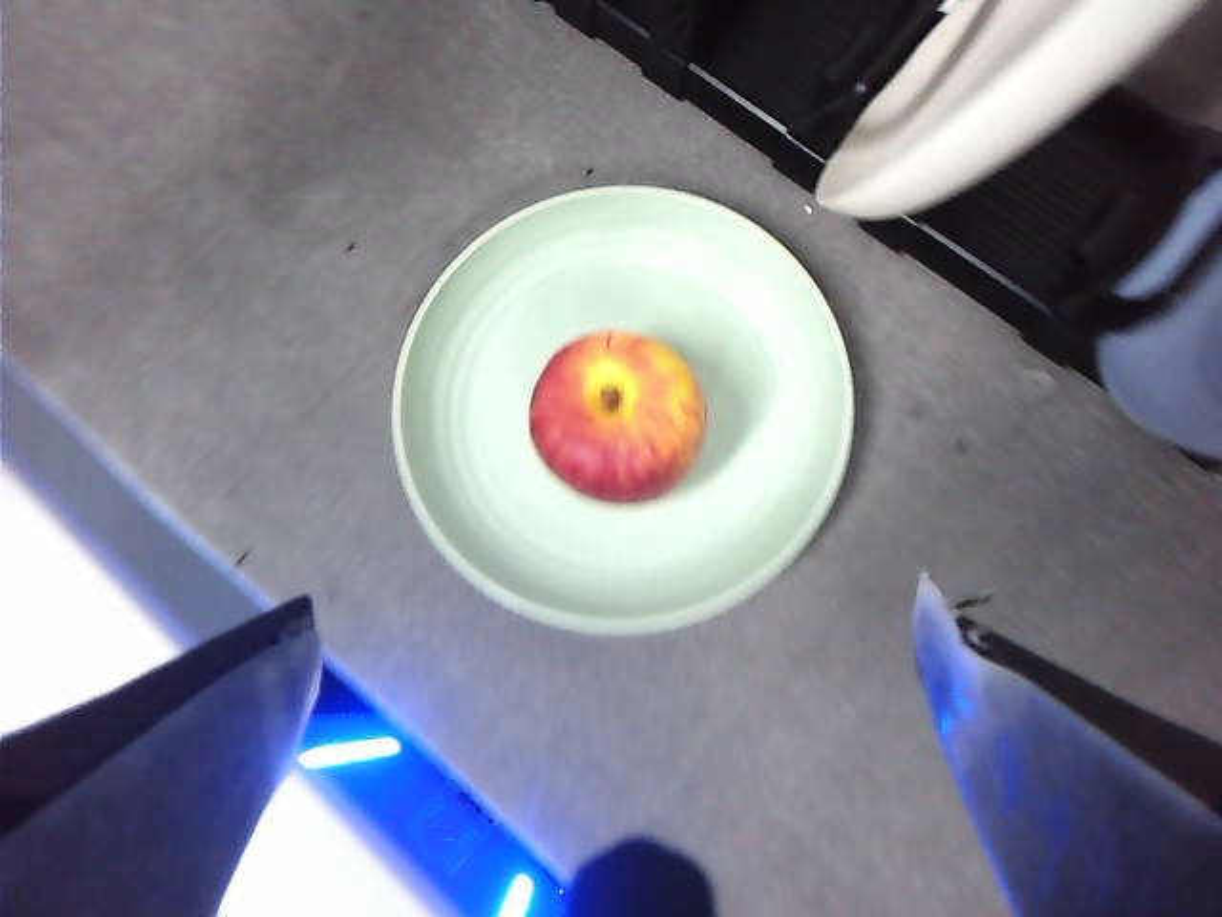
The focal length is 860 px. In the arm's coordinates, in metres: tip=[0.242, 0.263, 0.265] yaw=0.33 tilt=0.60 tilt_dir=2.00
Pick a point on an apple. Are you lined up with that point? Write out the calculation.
Apple: at (617, 402)
Going straight down, the gripper lands at: (655, 644)
Error right in the image: about -0.013 m
Error up in the image: about 0.088 m
Image right, in the arm's axes = (cos(yaw), sin(yaw)) = (cos(0.33), sin(0.33)) = (0.946, 0.324)
Image up, in the arm's axes = (-sin(yaw), cos(yaw)) = (-0.324, 0.946)
Move = error right * image right + error up * image up = -0.013 * (0.946, 0.324) + 0.088 * (-0.324, 0.946) = (-0.041, 0.079) m
Target = tip + move = (0.242, 0.263) + (-0.041, 0.079) = (0.201, 0.342) m
Distance to move = sqrt((-0.041)^2 + 0.079^2) = 0.089 m
Lined up (within 0.02 m)? 0.089 >= 0.02, so no
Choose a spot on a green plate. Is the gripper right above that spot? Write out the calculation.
Green plate: at (659, 262)
Going straight down, the gripper lands at: (655, 644)
Error right in the image: about 0.001 m
Error up in the image: about 0.173 m
Image right, in the arm's axes = (cos(yaw), sin(yaw)) = (cos(0.33), sin(0.33)) = (0.946, 0.324)
Image up, in the arm's axes = (-sin(yaw), cos(yaw)) = (-0.324, 0.946)
Move = error right * image right + error up * image up = 0.001 * (0.946, 0.324) + 0.173 * (-0.324, 0.946) = (-0.055, 0.164) m
Target = tip + move = (0.242, 0.263) + (-0.055, 0.164) = (0.187, 0.427) m
Distance to move = sqrt((-0.055)^2 + 0.164^2) = 0.173 m
Lined up (within 0.02 m)? 0.173 >= 0.02, so no
